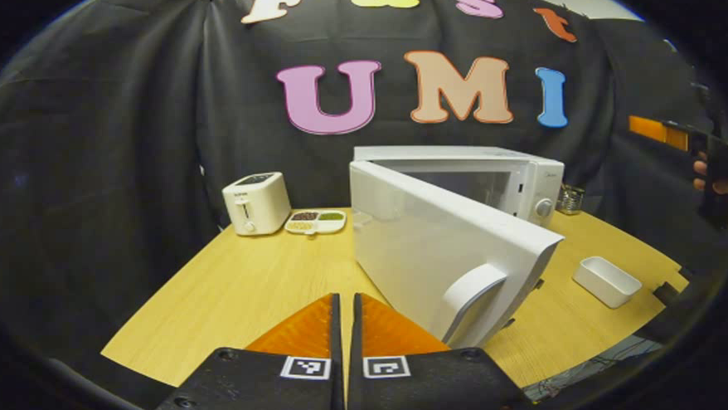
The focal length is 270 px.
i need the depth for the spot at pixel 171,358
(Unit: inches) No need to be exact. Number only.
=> 9
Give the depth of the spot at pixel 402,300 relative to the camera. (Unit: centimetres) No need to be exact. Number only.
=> 31
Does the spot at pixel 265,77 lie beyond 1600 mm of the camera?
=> no
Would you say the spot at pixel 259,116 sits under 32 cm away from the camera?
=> no
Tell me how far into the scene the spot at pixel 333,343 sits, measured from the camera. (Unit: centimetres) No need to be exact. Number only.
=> 9
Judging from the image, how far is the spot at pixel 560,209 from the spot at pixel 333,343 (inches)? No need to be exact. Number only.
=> 35
